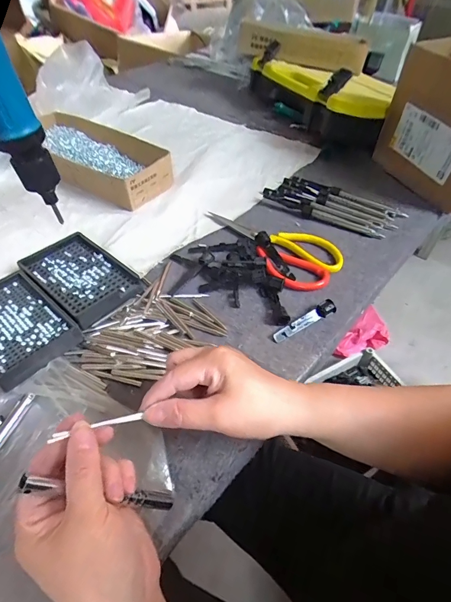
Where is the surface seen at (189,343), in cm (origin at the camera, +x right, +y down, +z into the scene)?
(-4.0, 4.7, 39.2)

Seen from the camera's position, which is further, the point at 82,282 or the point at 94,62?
the point at 94,62

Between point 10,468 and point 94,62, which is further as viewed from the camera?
point 94,62

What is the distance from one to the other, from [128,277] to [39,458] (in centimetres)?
25.1

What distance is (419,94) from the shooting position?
20.47 inches

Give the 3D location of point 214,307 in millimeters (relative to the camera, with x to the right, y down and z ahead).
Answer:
(-13, 8, 431)

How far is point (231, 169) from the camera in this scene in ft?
2.104

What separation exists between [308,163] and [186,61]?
26.71 inches

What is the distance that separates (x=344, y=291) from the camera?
45.4 cm

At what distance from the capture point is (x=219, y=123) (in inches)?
30.52

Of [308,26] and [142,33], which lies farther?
[142,33]

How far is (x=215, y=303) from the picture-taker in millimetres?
435

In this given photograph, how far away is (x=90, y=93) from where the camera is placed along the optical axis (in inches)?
31.62

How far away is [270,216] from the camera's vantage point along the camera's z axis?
56.4 cm

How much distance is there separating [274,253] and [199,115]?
51.1 centimetres

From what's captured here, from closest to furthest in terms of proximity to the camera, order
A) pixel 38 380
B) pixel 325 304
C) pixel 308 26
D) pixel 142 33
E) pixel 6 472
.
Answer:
pixel 6 472, pixel 38 380, pixel 325 304, pixel 308 26, pixel 142 33

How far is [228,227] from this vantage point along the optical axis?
536mm

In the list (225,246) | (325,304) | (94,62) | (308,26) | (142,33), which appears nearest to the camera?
(325,304)

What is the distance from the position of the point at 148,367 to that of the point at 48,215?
12.50 inches

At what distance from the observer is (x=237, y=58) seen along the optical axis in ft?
3.102

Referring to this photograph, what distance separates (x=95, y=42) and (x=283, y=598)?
1.986m

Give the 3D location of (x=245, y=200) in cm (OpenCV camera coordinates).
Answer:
(3.4, -16.7, 58.9)

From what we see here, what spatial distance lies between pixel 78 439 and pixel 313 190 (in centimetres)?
52.0
